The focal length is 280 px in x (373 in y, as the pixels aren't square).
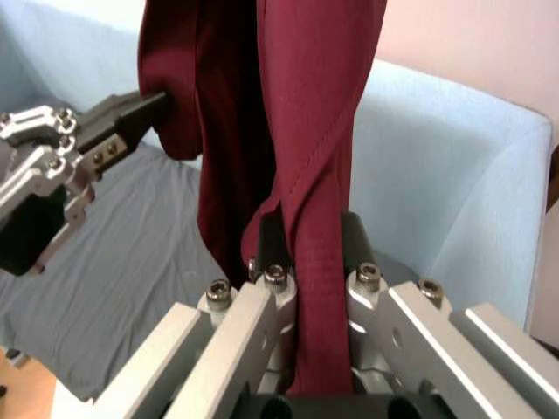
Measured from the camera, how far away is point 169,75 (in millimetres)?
190

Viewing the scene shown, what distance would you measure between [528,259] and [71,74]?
1392 mm

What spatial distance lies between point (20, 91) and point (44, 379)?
84.7 cm

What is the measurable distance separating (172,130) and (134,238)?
616 mm

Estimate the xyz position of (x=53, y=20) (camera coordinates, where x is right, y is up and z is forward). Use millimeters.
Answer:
(-734, 473, 919)

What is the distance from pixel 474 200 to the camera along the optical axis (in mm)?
607

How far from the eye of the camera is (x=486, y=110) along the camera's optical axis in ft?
1.944

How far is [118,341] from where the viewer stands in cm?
60.6

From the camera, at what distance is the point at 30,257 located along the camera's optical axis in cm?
18.4

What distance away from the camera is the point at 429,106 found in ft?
2.031

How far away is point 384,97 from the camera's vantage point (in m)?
0.647

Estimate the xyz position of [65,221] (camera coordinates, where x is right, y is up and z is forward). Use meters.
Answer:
(-0.145, -0.005, 0.191)

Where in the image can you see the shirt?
(305, 131)

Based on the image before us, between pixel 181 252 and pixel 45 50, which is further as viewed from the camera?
pixel 45 50

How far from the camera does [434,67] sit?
0.666 metres

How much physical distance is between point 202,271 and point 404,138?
0.533 m

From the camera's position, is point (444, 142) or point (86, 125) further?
point (444, 142)
